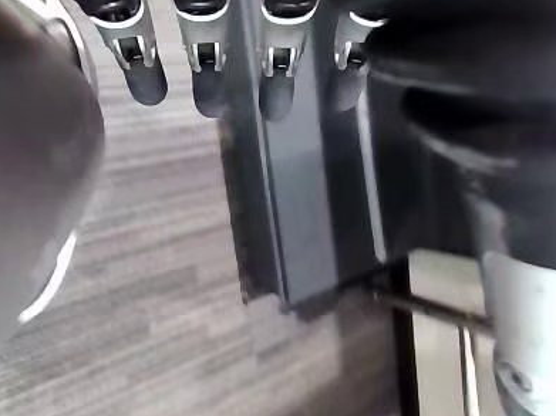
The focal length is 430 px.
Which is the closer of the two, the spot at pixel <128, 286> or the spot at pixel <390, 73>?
the spot at pixel <390, 73>
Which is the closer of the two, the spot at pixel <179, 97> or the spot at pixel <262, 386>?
the spot at pixel <179, 97>
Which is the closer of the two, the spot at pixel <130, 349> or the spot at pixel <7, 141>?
the spot at pixel <7, 141>
